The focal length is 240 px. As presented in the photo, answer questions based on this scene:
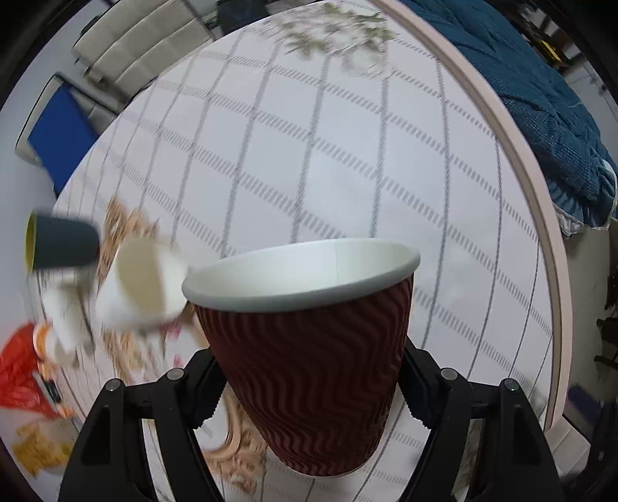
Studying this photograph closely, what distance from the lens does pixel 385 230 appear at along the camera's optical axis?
164 millimetres

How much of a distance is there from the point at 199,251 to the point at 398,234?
0.525 ft

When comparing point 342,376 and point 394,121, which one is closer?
point 342,376

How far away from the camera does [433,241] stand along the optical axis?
15.9cm

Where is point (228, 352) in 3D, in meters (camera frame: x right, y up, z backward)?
(-0.024, -0.026, -0.062)

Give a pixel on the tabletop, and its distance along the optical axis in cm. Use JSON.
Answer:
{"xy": [309, 162], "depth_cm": 17.1}

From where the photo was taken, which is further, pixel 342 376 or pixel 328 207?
pixel 328 207

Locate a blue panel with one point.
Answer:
(58, 135)

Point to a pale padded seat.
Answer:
[143,43]

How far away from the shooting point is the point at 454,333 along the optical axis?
15.7 cm

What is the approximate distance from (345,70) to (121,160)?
27.2 cm

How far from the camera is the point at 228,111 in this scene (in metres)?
0.18

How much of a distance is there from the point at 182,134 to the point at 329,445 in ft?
0.88

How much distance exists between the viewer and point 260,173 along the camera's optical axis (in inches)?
6.94

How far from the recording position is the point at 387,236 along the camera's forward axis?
0.16m

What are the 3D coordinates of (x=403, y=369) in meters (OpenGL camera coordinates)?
(0.038, -0.044, -0.085)

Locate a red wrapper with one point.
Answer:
(19, 371)

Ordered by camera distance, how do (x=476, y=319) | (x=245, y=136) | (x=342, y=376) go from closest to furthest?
(x=342, y=376) → (x=476, y=319) → (x=245, y=136)

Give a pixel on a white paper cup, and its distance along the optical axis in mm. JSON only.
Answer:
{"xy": [139, 282], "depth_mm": 148}

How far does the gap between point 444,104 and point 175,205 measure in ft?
0.87

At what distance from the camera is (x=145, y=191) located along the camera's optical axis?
194mm

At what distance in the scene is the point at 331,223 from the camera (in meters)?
0.17
